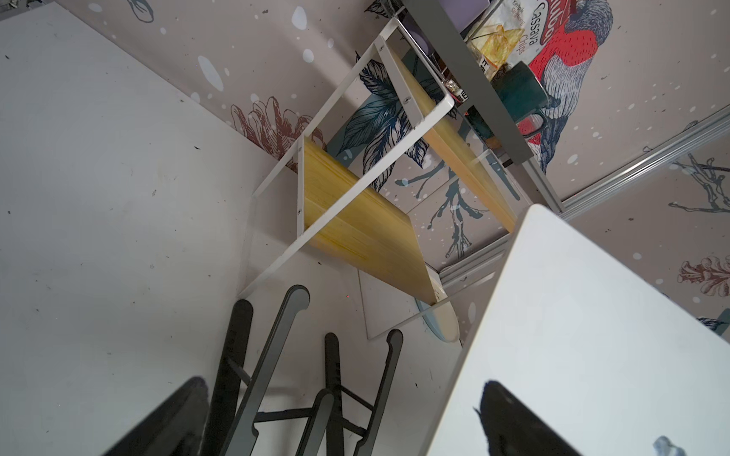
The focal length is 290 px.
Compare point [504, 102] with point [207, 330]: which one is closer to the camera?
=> point [207, 330]
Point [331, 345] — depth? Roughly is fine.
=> 0.48 metres
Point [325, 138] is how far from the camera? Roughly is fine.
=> 0.70 metres
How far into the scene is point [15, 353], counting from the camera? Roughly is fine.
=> 0.22 metres
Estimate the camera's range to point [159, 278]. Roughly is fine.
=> 0.34 metres
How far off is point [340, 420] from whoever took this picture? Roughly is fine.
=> 0.35 metres
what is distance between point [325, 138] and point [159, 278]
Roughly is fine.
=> 0.48 metres
